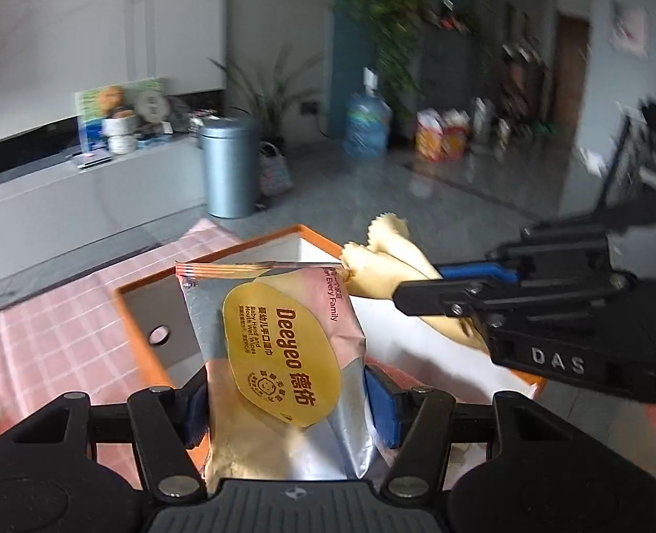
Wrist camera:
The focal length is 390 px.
1. Tell me which of pixel (87, 190) and pixel (589, 133) is more distant from the lens.
Pixel (589, 133)
2. Based on this photo, what's the distance between pixel (498, 153) and pixel (285, 79)? Roughly is fine.
2.0 m
3. For this image, determine the depth of pixel (195, 162). Roughly is fine.
1.6 m
4. Check: pixel (285, 79) nearer than 1.4 m to camera? Reply YES or NO.
NO
5. Is it pixel (48, 21) or pixel (498, 153) that's farther from the camera?
Pixel (498, 153)
6. need distance pixel (195, 162) to pixel (48, 21)
Roughly is fine.
0.9 m
